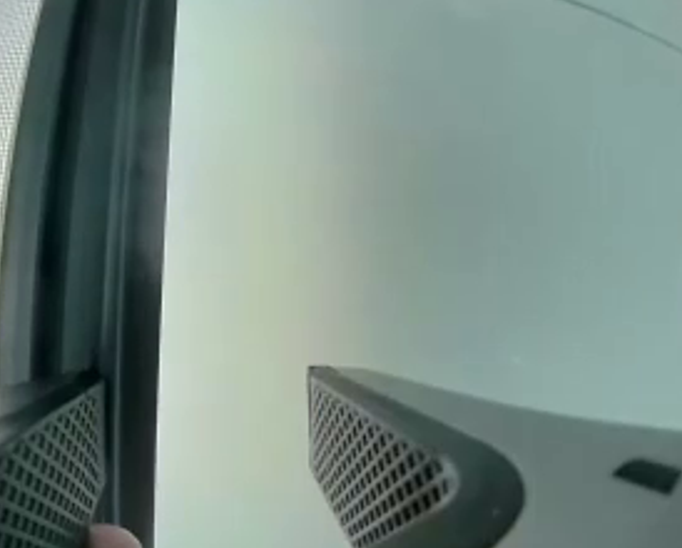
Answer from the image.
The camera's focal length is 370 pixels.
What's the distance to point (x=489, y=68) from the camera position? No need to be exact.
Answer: 21 centimetres
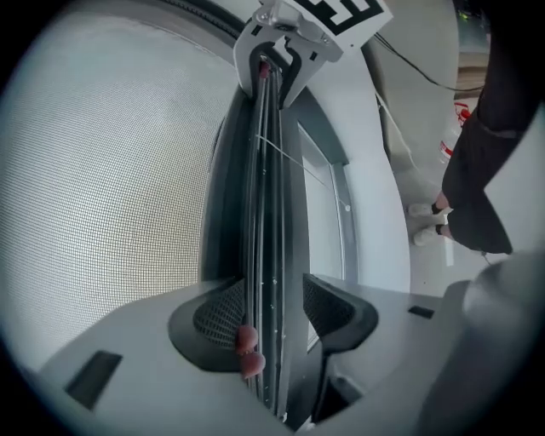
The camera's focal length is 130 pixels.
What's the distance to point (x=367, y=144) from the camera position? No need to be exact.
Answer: 62 centimetres
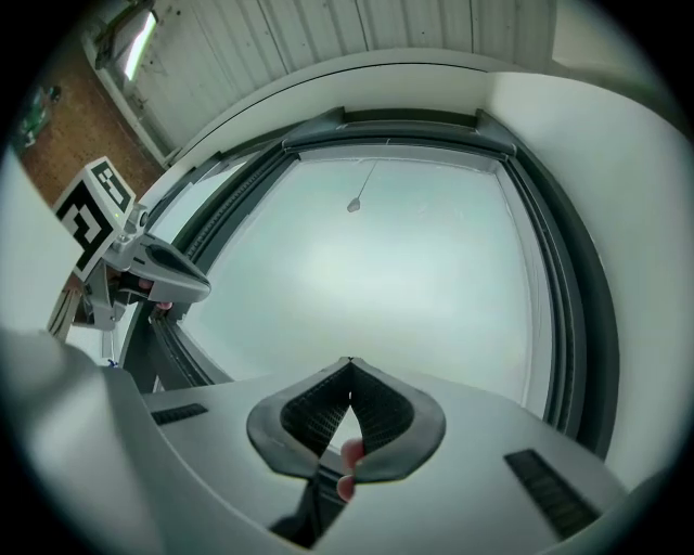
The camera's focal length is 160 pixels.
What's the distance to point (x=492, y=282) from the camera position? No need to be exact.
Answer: 24 centimetres
